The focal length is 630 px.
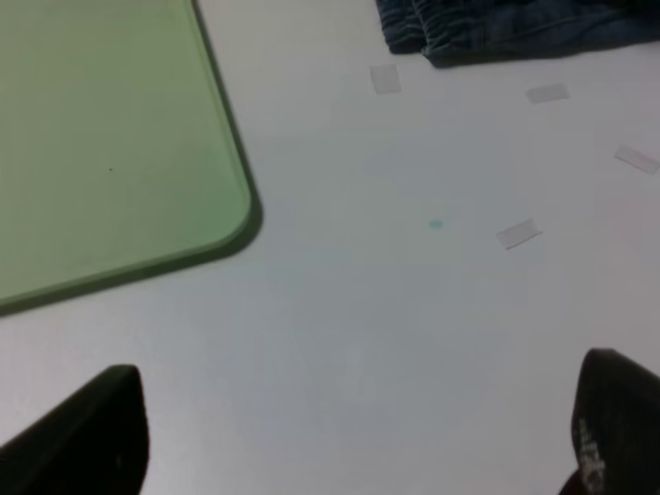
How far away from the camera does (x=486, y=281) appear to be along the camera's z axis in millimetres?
381

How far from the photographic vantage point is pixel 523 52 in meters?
0.470

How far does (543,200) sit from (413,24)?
0.561 ft

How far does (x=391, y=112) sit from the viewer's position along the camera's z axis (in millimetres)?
443

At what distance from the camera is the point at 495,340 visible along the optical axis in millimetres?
361

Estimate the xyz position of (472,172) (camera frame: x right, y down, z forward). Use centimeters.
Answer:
(9.6, -4.9, 41.9)

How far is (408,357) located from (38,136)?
0.292m

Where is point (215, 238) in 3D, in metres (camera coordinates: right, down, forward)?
(-0.072, -0.004, 0.393)

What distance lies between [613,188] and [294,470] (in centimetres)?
27.0

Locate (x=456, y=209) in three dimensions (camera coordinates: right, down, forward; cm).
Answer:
(8.2, -2.3, 40.3)

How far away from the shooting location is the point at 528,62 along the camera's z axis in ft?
1.549

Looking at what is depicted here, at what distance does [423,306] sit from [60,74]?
12.37 inches

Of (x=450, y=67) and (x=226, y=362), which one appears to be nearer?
(x=226, y=362)

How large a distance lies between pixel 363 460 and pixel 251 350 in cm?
8.7

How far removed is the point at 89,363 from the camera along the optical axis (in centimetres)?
35.4

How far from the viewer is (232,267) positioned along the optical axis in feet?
1.264

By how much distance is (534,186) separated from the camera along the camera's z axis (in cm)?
41.5

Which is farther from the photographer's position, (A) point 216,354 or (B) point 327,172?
(B) point 327,172

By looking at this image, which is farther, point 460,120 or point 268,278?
point 460,120

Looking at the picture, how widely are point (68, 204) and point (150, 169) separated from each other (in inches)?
2.19

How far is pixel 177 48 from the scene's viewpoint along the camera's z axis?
1.574 ft
